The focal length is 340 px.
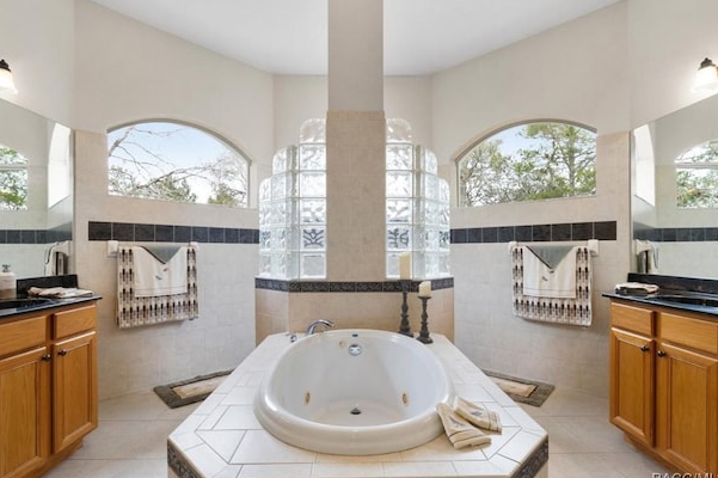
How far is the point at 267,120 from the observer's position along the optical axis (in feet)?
11.5

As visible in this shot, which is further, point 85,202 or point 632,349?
point 85,202

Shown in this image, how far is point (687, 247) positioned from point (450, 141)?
6.73ft

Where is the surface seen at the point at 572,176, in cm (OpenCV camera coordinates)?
(183, -54, 289)

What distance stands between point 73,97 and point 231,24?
51.9 inches

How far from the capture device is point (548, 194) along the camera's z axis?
3000 mm

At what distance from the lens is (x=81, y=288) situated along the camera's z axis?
96.2 inches

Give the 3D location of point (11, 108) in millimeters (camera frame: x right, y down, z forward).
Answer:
(-2085, -784, 2017)

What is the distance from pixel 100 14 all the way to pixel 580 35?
3.79 m

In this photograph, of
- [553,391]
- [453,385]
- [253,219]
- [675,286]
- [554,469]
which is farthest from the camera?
[253,219]

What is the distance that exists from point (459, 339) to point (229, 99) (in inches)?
129

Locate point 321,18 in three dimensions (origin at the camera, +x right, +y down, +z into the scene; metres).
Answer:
(-0.31, -1.82, 2.79)

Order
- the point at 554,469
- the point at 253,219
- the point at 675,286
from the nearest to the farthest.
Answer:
the point at 554,469 < the point at 675,286 < the point at 253,219

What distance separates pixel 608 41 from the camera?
8.61 ft

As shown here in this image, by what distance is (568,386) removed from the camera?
2.75 meters

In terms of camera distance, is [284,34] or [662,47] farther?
[284,34]

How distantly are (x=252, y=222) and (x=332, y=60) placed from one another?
171cm

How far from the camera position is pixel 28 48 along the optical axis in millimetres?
2140

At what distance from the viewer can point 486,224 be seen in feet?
10.5

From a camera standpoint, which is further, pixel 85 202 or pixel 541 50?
pixel 541 50

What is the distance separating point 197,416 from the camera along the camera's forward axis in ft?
4.27

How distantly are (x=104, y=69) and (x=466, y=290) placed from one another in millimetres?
3585

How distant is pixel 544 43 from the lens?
2.92 meters
